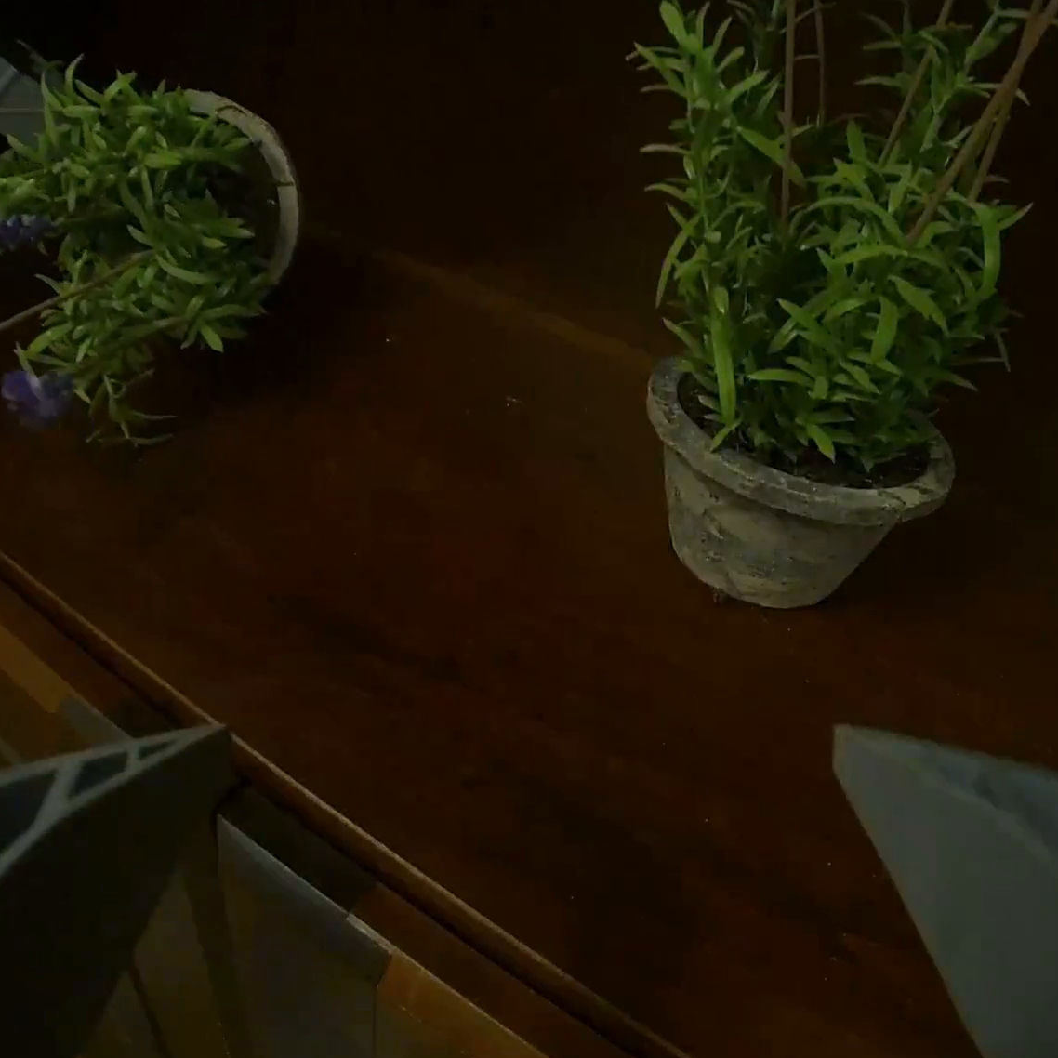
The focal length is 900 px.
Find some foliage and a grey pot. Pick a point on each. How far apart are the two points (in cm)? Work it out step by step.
Foliage: at (132, 181), depth: about 29.6 cm
Grey pot: at (760, 534), depth: about 27.6 cm
Gap in the image plane: about 23.8 cm
Depth gap = 29.6 - 27.6 = 2.0 cm
Total distance = sqrt(gap in the image plane^2 + depth gap^2) = sqrt(23.8^2 + 2.0^2) = 23.9 cm
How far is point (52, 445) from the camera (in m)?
0.323
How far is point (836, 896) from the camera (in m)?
0.218
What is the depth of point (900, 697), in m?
0.276
